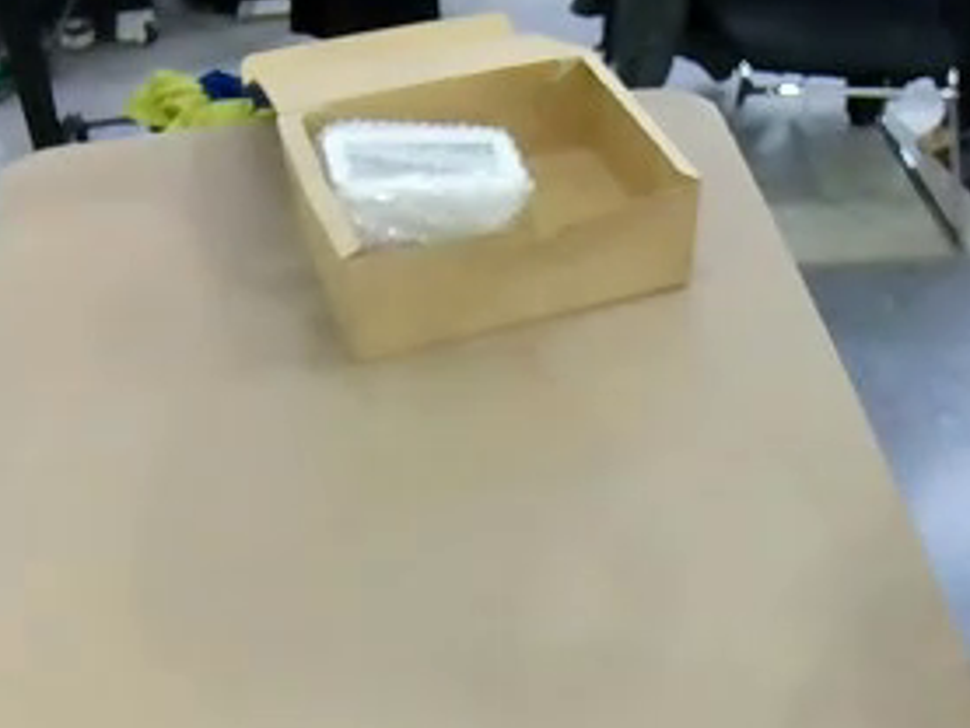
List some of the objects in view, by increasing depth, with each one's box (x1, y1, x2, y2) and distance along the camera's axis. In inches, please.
- open cardboard box: [249, 14, 700, 357], 31.3 in
- bubble-wrapped white package: [319, 119, 532, 245], 32.8 in
- yellow cloth: [123, 70, 270, 133], 85.6 in

